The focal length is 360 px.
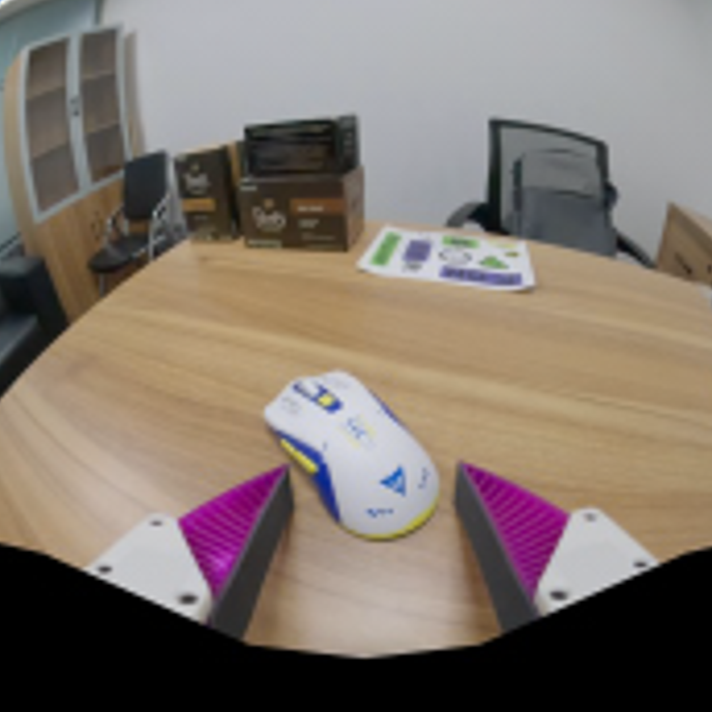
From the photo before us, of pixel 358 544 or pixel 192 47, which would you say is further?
pixel 192 47

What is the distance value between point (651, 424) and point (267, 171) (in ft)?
1.589

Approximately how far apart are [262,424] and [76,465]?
0.161 meters

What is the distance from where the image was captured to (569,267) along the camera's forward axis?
1.294 feet

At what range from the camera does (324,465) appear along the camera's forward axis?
18.2 cm

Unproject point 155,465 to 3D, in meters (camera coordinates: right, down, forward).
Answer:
(-0.137, 0.077, 0.212)

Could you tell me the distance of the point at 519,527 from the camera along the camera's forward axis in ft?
0.333

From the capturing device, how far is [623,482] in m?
0.176

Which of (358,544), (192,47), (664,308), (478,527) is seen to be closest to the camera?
(478,527)

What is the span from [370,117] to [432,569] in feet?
5.496

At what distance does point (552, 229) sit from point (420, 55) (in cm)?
98.4

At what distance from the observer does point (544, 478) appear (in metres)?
0.192

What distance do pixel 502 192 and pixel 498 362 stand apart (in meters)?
0.941

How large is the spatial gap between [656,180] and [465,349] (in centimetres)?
163.3

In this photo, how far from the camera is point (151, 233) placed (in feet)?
5.211

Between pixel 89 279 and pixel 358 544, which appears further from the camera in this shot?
pixel 89 279

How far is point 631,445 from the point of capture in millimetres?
196

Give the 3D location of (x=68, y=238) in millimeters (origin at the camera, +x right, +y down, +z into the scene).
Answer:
(-1580, -601, 1409)

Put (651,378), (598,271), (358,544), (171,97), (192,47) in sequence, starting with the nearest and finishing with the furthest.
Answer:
1. (358,544)
2. (651,378)
3. (598,271)
4. (192,47)
5. (171,97)

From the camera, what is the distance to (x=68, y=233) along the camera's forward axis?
140.1 centimetres

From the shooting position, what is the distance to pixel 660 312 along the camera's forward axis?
0.312 m

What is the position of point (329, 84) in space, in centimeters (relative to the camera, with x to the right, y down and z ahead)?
(-13.2, -122.7, 130.7)

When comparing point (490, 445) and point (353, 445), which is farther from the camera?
point (490, 445)
